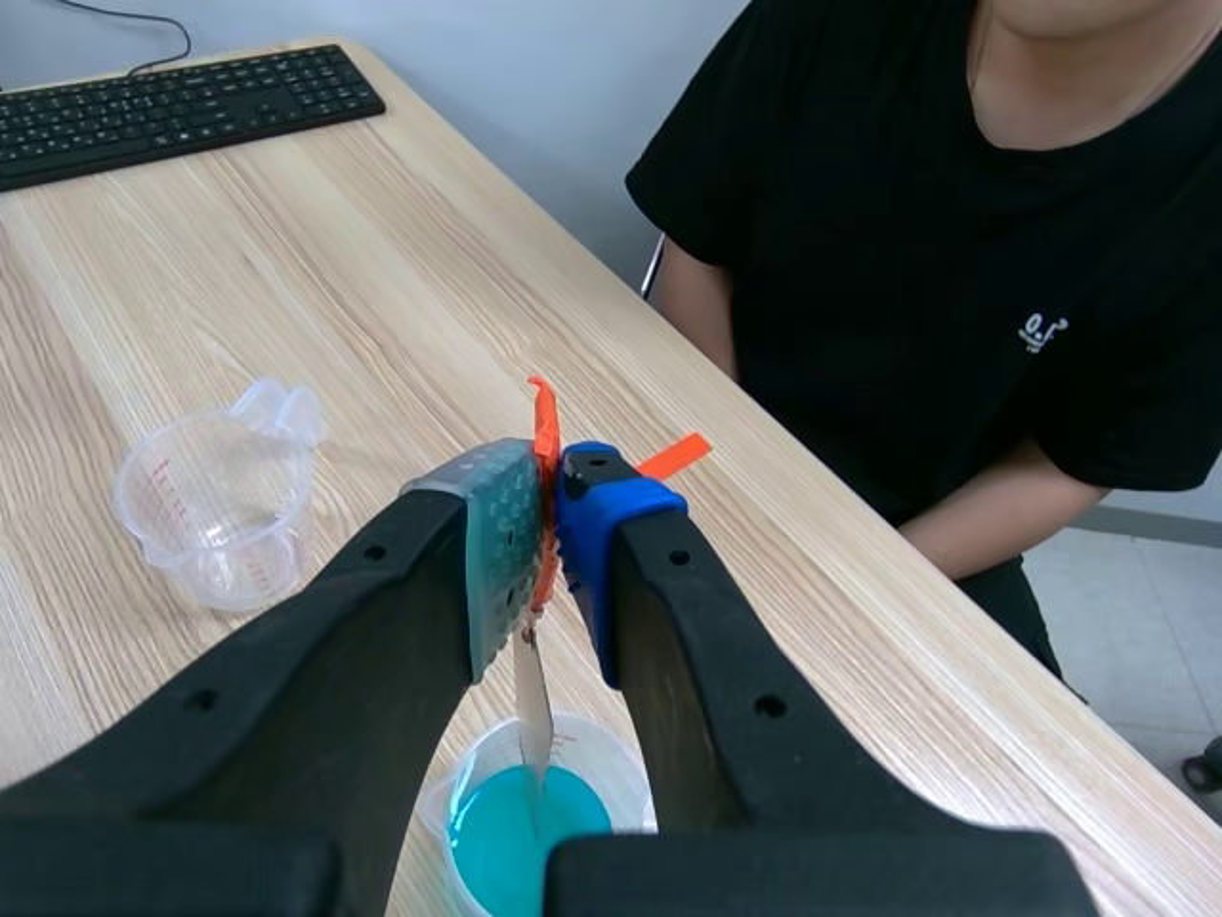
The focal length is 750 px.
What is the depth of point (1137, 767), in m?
0.470
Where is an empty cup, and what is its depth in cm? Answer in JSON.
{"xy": [216, 497], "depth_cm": 44.9}
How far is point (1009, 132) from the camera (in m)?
0.483
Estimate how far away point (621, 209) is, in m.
1.000
